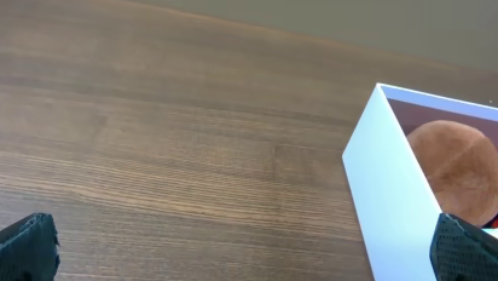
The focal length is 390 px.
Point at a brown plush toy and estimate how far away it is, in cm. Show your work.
Location: (456, 153)
Edges: (440, 120), (489, 220)
Size in pixels = sqrt((489 - 440)^2 + (220 - 120)^2) = 111 px
Real size ≈ 8.4 cm
Distance from the camera = focal length * real size / size in pixels = 390 * 8.4 / 111 = 29.5 cm
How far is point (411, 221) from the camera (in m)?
0.256
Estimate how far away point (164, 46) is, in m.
0.507
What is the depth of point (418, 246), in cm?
24.4
